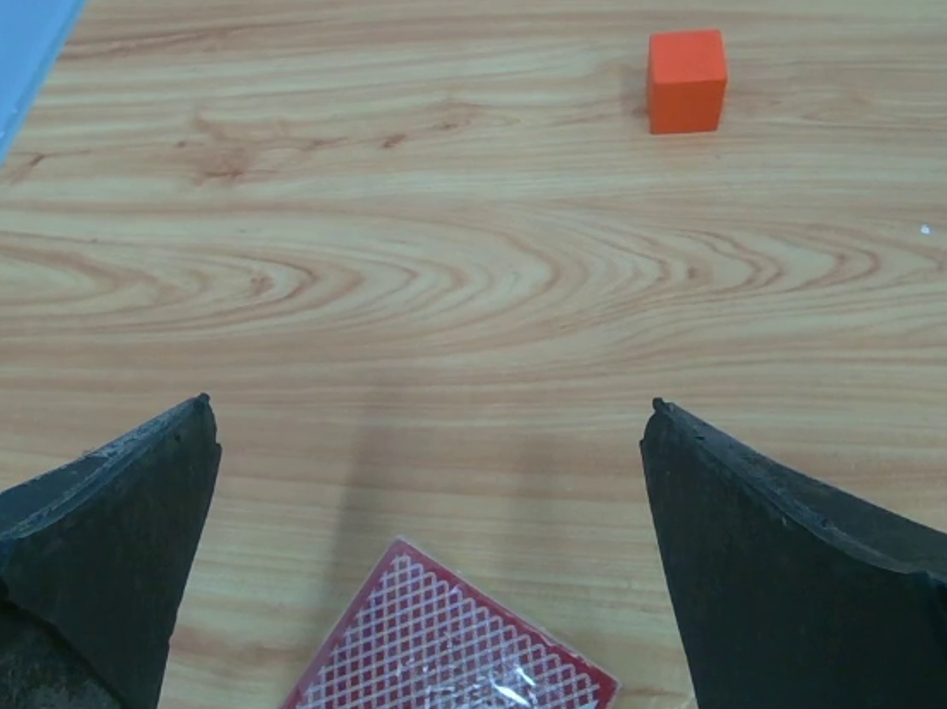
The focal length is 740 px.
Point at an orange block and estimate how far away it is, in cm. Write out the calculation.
Position in the image: (684, 53)
Opposite edges: (687, 31), (687, 131)
Span in the image = 131 − 31 = 100 px
True span ≈ 3.4 cm
Distance = focal length × true span ÷ span in the image = 740 × 3.4 ÷ 100 = 25.2 cm
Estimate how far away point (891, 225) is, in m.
0.24
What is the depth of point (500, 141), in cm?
28.0
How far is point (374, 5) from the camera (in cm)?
33.3
